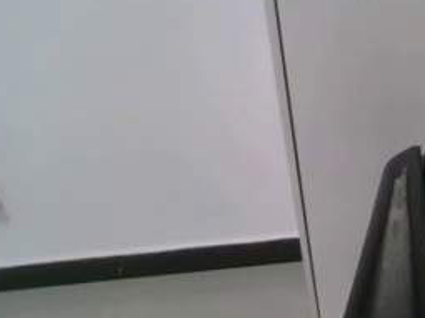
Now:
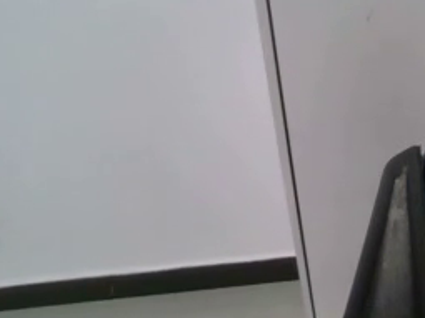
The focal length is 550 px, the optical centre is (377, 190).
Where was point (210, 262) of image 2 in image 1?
[215, 243]
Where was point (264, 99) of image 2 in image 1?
[267, 81]
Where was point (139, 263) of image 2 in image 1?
[146, 244]
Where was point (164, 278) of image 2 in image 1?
[170, 259]
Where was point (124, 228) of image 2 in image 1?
[132, 209]
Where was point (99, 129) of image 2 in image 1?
[109, 110]
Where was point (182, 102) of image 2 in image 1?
[189, 84]
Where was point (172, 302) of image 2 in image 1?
[178, 282]
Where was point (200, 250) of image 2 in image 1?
[205, 231]
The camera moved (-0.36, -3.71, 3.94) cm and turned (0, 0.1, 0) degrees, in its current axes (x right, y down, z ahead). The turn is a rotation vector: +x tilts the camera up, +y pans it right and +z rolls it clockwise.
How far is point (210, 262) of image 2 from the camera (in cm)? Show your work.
Match in image 1: (215, 243)
Lens distortion: small
Without the rotation = (215, 243) rotated by (0, -0.1, 0) degrees = (214, 243)
Disparity in y = 243 - 262 = -19 px
Pixels from centre = 243 - 190 = 53 px
Depth = (focal length · move down - pixels from centre · move ahead) / disparity = (550 · (-3.71) - 53 · 3.94) / (-19) = (-2040.5 - 208.82) / (-19) = -2249.32 / (-19) = 118.4 cm
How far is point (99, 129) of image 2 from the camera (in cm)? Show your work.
Match in image 1: (109, 110)
Lens distortion: small
Without the rotation = (109, 110) rotated by (0, -0.1, 0) degrees = (108, 110)
Disparity in y = 110 - 129 = -19 px
Pixels from centre = 110 - 190 = -80 px
Depth = (focal length · move down - pixels from centre · move ahead) / disparity = (550 · (-3.71) - (-80) · 3.94) / (-19) = (-2040.5 - (-315.2)) / (-19) = -1725.3 / (-19) = 90.8 cm
